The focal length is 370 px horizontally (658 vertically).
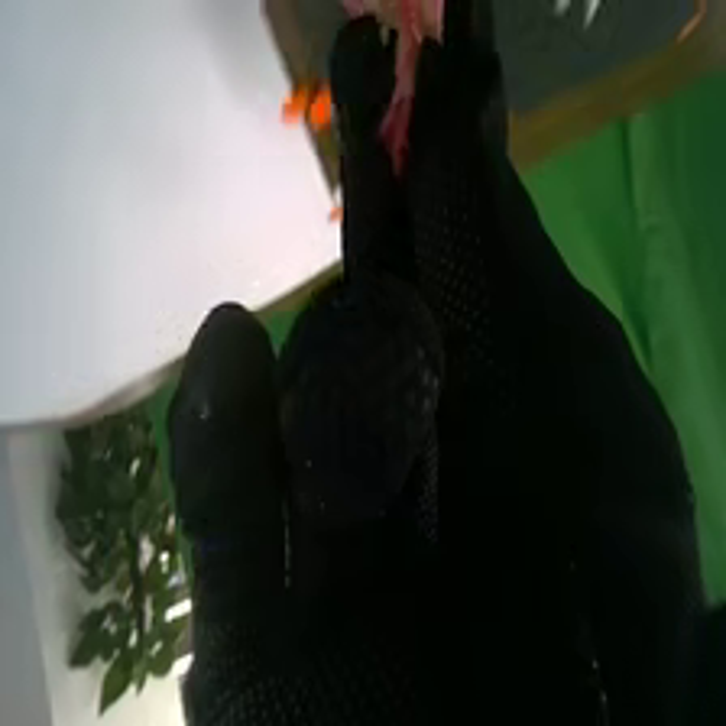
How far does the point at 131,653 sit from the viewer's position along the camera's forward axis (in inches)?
101.77

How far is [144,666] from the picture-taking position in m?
2.596

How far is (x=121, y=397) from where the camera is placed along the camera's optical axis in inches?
15.37

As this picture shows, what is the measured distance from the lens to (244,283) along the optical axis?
295 millimetres

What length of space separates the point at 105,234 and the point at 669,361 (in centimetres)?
131.3

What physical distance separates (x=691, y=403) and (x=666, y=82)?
0.956 m

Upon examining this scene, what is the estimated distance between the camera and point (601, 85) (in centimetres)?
29.5

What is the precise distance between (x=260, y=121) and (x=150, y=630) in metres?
3.102

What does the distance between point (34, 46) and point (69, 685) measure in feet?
10.381

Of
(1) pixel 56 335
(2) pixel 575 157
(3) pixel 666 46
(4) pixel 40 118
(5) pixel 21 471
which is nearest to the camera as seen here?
(4) pixel 40 118

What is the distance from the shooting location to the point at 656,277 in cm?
104.4

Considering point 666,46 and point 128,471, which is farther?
point 128,471

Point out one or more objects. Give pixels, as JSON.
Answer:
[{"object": "pink flower", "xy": [400, 108]}]

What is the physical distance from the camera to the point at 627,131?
1.050 m

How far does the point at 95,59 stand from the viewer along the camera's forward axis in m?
0.107

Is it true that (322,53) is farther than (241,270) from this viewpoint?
No

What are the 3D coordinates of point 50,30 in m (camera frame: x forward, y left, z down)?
(0.096, 0.083, -0.049)

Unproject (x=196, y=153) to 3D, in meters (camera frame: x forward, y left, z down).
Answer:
(0.155, 0.073, -0.050)
